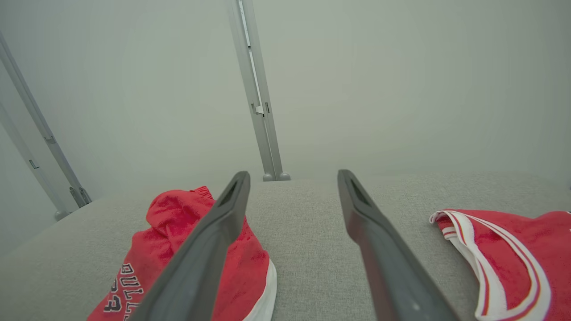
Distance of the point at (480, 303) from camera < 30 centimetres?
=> yes
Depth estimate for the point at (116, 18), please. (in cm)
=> That's 70.9 centimetres.
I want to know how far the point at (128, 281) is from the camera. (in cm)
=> About 20.9 centimetres from the camera.
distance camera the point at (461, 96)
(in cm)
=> I'd estimate 60.2 centimetres.
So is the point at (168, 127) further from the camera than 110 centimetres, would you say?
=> no
